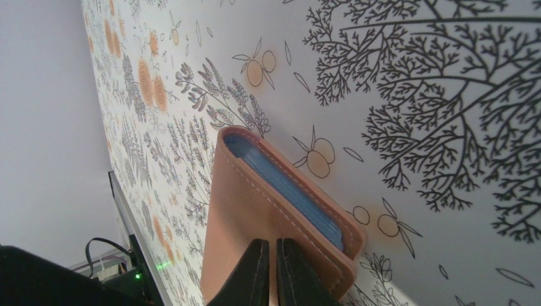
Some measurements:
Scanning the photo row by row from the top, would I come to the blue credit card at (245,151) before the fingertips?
Yes.
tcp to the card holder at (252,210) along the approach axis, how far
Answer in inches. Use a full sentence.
Moving straight along its axis, the tool tip reaches the level of the card holder at (252,210) after 0.5 inches.
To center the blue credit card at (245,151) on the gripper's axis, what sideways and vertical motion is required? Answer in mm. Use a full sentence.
To line the gripper up with the blue credit card at (245,151) in its own frame, it should move 14 millimetres left and 24 millimetres up.
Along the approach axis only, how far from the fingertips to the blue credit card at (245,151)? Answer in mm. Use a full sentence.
In the pointing direction, the distance still to close between the jaws and the blue credit card at (245,151) is 32 millimetres.
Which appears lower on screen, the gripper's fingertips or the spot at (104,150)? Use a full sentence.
The gripper's fingertips are lower in the shot.
